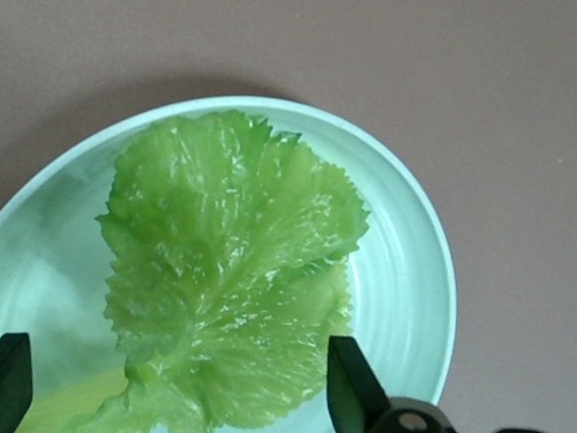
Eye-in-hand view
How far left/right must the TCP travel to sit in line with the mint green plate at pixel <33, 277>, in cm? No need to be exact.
Estimate: 5 centimetres left.
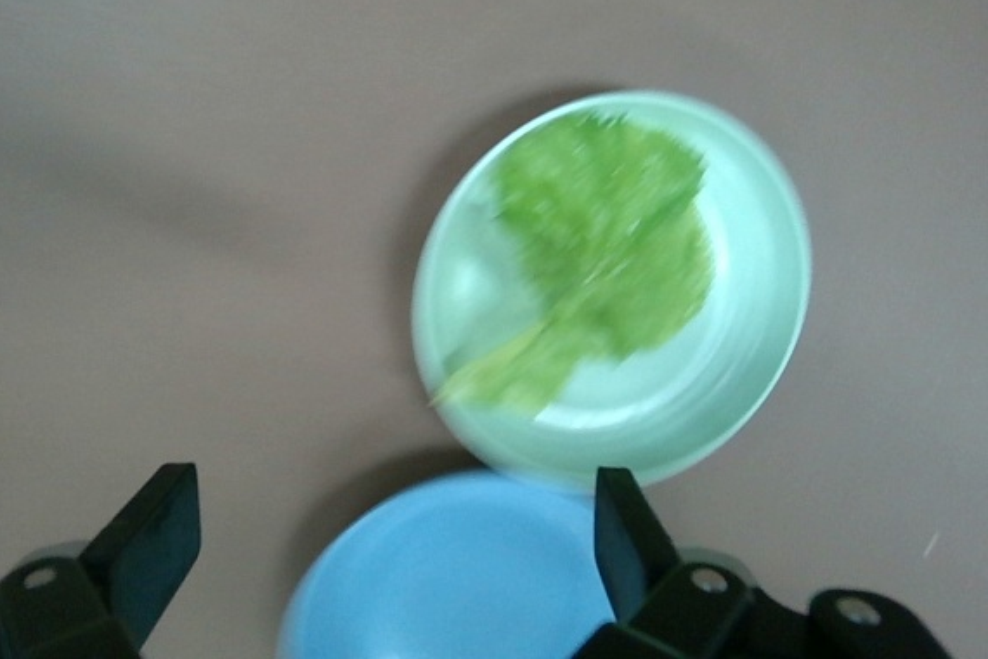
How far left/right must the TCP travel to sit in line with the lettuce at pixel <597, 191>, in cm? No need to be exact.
Estimate: 9 centimetres right.
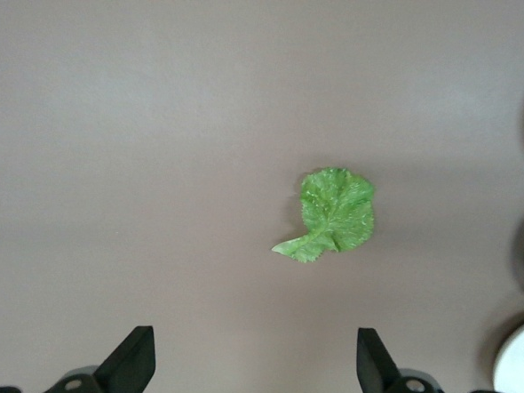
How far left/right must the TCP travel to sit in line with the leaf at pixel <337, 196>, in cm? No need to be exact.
Estimate: 10 centimetres right.
